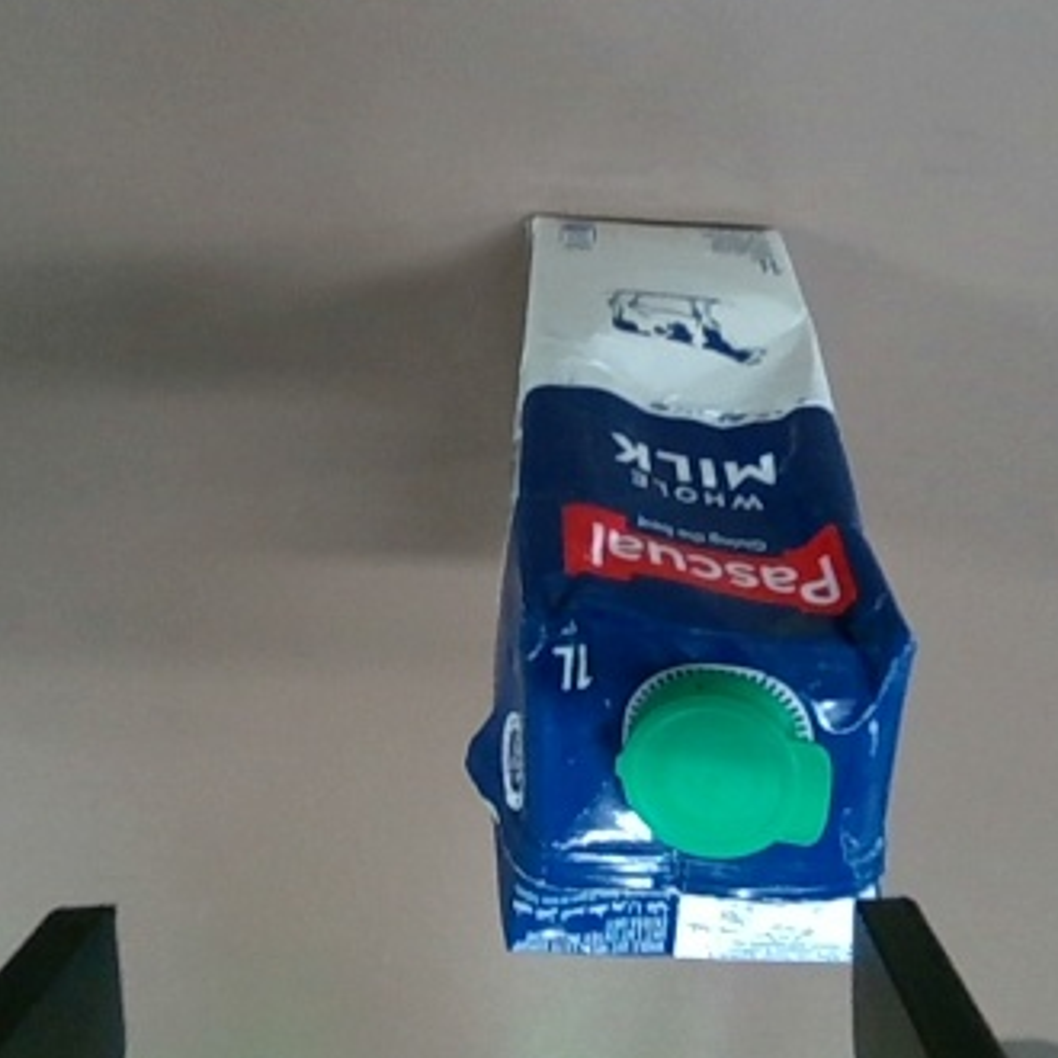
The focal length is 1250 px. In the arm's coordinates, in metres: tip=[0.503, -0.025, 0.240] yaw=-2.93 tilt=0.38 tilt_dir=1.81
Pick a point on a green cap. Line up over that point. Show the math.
Green cap: at (722, 767)
Going straight down, the gripper lands at: (499, 645)
Gap right in the picture ≈ 0.036 m
Gap up in the picture ≈ -0.006 m
Picture right, in the arm's axes = (cos(yaw), sin(yaw)) = (cos(-2.93), sin(-2.93)) = (-0.978, -0.210)
Picture up, in the arm's axes = (-sin(yaw), cos(yaw)) = (0.210, -0.978)
Move = gap right × picture right + gap up × picture up = 0.036 × (-0.978, -0.210) + (-0.006) × (0.210, -0.978) = (-0.036, -0.002) m
Target = tip + move = (0.503, -0.025) + (-0.036, -0.002) = (0.467, -0.027) m
Length of the move = √((-0.036)² + (-0.002)²) = 0.036 m
Lined up to begin with (within 0.02 m)? 0.036 ≥ 0.02, so no
